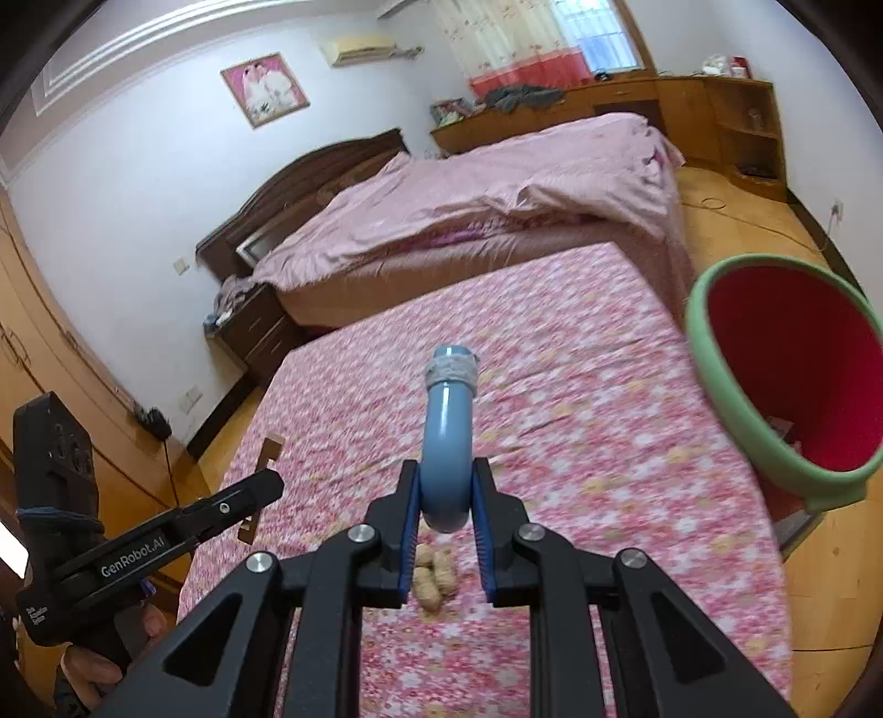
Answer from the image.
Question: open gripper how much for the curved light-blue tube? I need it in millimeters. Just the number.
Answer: 17

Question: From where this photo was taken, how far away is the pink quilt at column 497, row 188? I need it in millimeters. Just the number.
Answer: 853

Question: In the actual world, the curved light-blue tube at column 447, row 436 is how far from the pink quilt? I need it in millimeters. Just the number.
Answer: 957

